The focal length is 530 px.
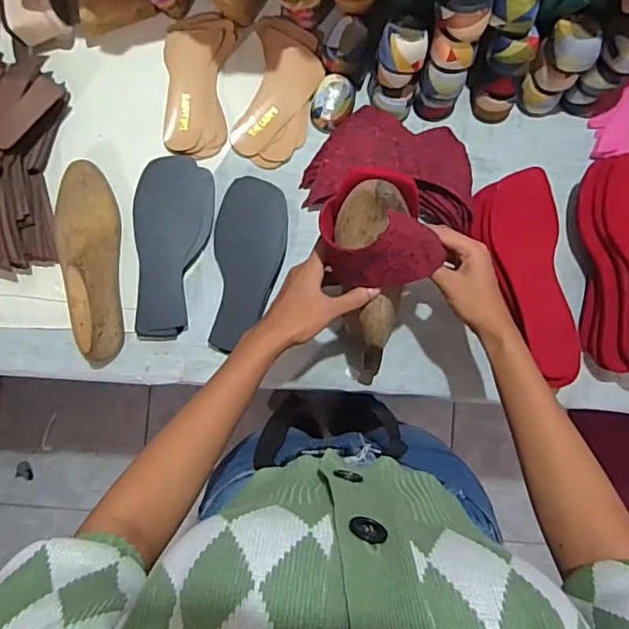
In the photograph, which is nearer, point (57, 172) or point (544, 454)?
point (544, 454)

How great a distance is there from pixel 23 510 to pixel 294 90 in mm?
1242

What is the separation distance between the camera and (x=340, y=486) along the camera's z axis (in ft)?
1.181

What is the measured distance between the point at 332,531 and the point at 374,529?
2.6 cm

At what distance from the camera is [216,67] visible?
66.8 centimetres

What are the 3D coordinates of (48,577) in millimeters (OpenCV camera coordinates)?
(-154, 152, 308)

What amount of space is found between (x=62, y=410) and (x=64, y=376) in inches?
32.32

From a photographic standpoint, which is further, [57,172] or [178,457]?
[57,172]

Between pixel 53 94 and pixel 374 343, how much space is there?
485 mm

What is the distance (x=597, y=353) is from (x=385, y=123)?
37.5 cm

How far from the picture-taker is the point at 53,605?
285 millimetres

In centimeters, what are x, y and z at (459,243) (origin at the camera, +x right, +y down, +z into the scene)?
(14.4, -7.0, 52.6)

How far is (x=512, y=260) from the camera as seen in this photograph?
24.01 inches

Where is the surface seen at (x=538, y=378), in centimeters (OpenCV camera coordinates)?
(19.7, 5.7, 46.9)

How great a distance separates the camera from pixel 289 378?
655mm

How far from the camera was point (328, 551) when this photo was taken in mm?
280

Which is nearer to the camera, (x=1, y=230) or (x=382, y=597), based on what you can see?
(x=382, y=597)

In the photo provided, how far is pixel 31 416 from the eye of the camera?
1371 millimetres

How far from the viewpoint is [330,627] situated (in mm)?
240

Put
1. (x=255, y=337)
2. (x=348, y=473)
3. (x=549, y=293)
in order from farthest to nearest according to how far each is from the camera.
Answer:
(x=549, y=293) → (x=255, y=337) → (x=348, y=473)

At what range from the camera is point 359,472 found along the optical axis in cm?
40.1

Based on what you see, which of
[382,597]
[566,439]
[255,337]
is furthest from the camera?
[255,337]

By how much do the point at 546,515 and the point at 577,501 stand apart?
0.029m
